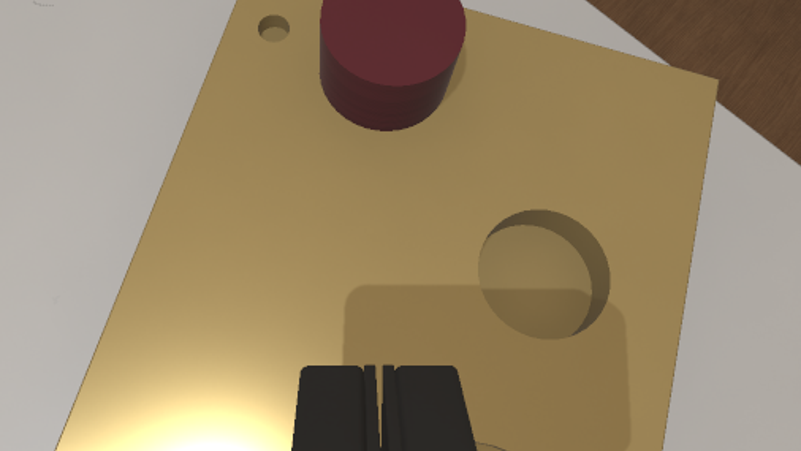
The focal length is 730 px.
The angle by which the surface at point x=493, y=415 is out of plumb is 90°.
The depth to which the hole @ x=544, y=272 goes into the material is 1.2 centimeters.
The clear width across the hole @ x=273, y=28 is 0.8 centimeters.
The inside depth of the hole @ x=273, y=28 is 0.6 centimeters.
